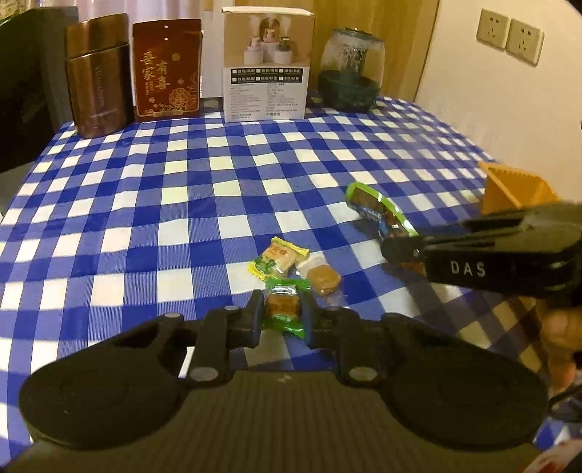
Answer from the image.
**Question:** pixel <286, 233> further than 16 cm from cam
**Answer:** Yes.

**Question:** pixel <190, 171> further than 40 cm from cam
**Answer:** No.

**Question:** pixel <341, 48> further than 20 cm from cam
**Answer:** Yes.

**Question:** pixel <211, 267> further than 39 cm from cam
**Answer:** No.

